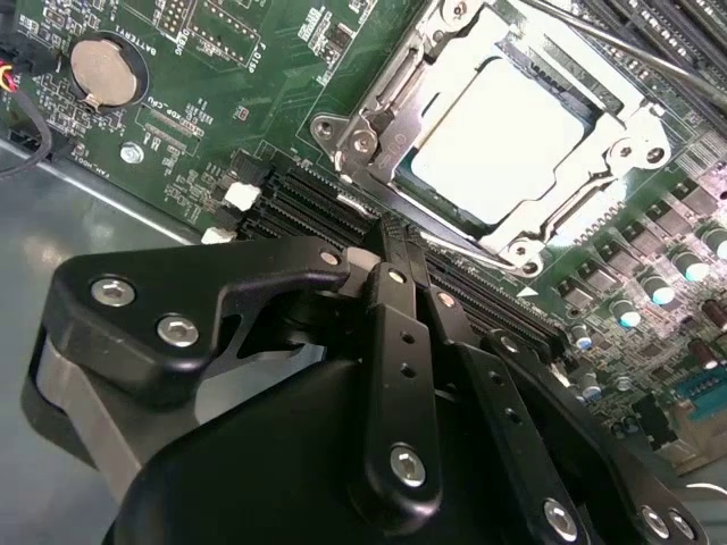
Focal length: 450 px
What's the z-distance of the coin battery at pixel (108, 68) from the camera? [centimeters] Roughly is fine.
The distance from the camera to the coin battery at pixel (108, 68) is 14 cm.
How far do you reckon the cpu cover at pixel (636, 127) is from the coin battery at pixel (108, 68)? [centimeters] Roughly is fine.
The cpu cover at pixel (636, 127) and the coin battery at pixel (108, 68) sit about 16 cm from each other.
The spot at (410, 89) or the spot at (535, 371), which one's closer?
For the spot at (535, 371) versus the spot at (410, 89), closer to the camera is the spot at (535, 371).
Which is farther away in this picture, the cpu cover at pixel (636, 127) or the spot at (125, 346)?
From the camera's viewpoint, the farther of the cpu cover at pixel (636, 127) and the spot at (125, 346) is the cpu cover at pixel (636, 127).
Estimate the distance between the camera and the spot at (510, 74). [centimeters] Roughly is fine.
Measured from the camera, the spot at (510, 74) is 13 cm away.
